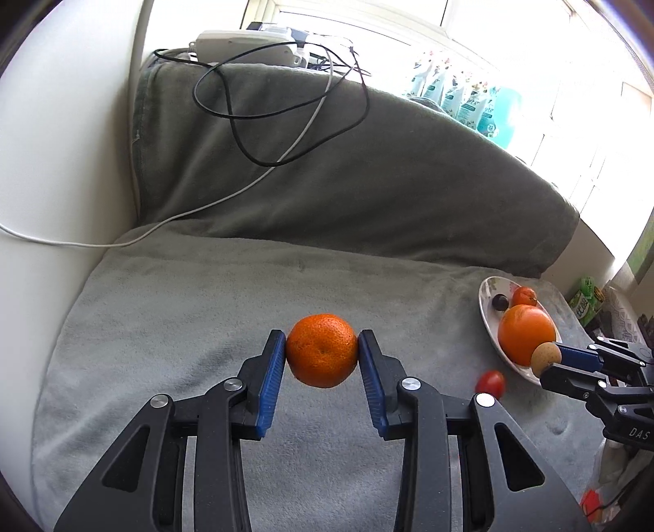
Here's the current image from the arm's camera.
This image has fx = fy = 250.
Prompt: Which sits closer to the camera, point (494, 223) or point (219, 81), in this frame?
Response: point (219, 81)

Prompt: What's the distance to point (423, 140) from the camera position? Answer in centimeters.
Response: 24.6

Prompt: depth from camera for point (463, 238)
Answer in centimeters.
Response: 34.6

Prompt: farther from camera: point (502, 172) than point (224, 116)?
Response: Yes

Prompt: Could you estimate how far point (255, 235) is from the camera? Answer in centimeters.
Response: 29.1

